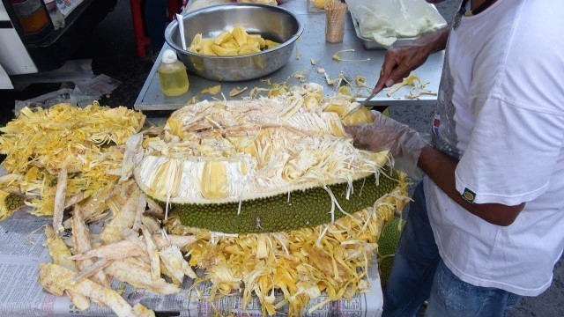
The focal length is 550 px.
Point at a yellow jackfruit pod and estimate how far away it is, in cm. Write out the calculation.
Position in the image: (214, 180)
Edge pixels: (213, 198), (215, 161)
Apparent span = √((215 − 213)² + (198 − 161)²) = 37 px
True span ≈ 7.6 cm
Depth = focal length × true span / apparent span = 550 × 7.6 / 37 = 113.0 cm
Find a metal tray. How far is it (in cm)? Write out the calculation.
Position in the image: (374, 43)
Edge pixels: (354, 31), (410, 42)
Apparent span = √((410 − 354)² + (42 − 31)²) = 57 px
True span ≈ 18.5 cm
Depth = focal length × true span / apparent span = 550 × 18.5 / 57 = 178.5 cm
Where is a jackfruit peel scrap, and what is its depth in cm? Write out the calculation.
Position in the image: (341, 59)
Edge pixels: (333, 55), (369, 59)
Apparent span = √((369 − 333)² + (59 − 55)²) = 36 px
True span ≈ 11.8 cm
Depth = focal length × true span / apparent span = 550 × 11.8 / 36 = 180.3 cm
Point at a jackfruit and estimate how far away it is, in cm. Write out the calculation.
Position in the image: (283, 209)
Edge pixels: (182, 223), (397, 184)
Apparent span = √((397 − 182)² + (223 − 184)²) = 219 px
True span ≈ 45.2 cm
Depth = focal length × true span / apparent span = 550 × 45.2 / 219 = 113.5 cm
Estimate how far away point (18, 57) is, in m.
2.220
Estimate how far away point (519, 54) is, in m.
0.845
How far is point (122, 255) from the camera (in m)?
1.152
